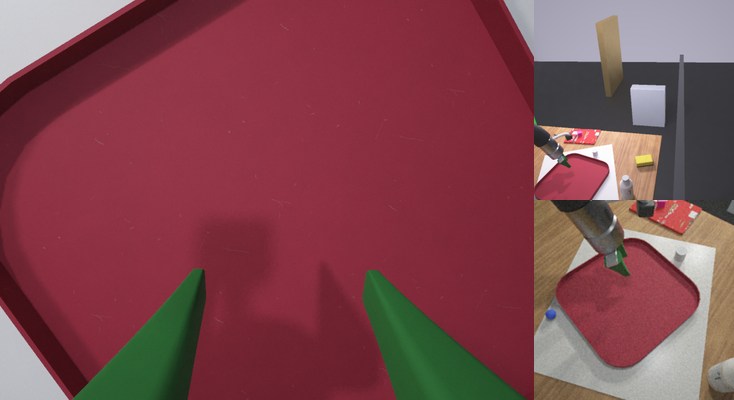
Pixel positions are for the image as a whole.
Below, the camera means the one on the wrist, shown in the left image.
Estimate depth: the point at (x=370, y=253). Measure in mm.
231 mm
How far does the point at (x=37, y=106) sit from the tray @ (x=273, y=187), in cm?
13.5 cm
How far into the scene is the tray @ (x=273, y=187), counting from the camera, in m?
0.224 m
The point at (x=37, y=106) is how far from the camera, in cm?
21.2 cm
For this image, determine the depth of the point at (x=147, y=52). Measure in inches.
8.4 in
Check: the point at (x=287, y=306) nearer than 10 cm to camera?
nope
